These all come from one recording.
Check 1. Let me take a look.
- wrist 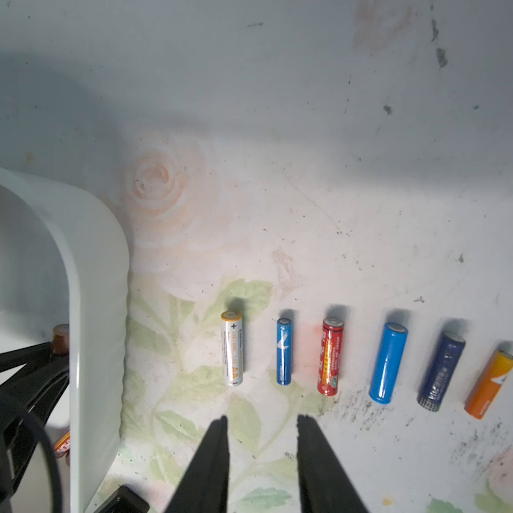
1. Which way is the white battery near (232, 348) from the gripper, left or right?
Left
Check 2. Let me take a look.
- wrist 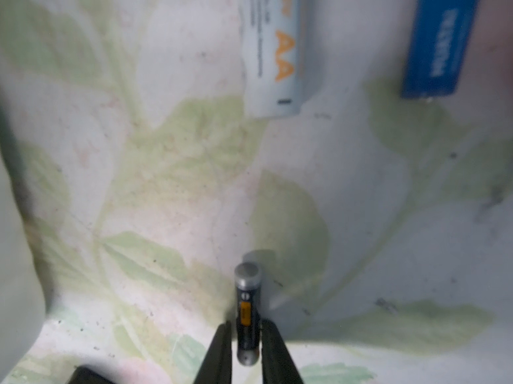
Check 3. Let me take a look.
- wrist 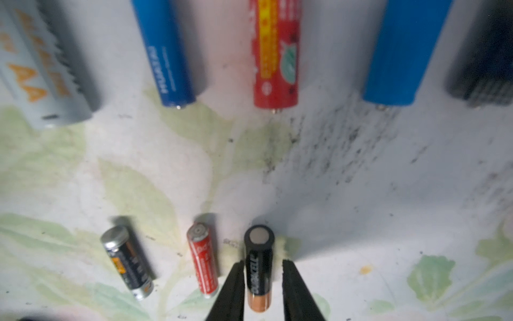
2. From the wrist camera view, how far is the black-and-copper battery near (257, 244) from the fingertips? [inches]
1.0 inches
